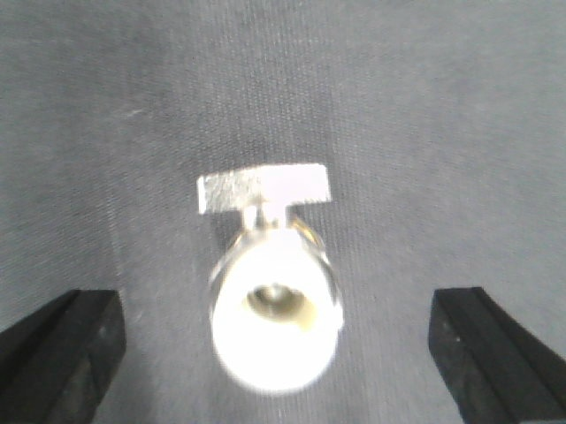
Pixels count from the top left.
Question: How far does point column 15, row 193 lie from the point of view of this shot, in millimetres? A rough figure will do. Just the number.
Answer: 207

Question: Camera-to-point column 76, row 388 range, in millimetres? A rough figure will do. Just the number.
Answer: 81

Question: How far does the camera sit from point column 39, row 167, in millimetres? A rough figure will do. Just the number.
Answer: 206

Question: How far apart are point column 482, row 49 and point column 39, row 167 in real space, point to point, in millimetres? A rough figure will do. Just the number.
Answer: 216

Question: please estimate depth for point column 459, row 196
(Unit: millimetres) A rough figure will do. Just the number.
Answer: 213

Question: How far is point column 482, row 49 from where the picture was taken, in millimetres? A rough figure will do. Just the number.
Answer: 207

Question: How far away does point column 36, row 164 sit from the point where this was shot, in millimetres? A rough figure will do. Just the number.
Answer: 206

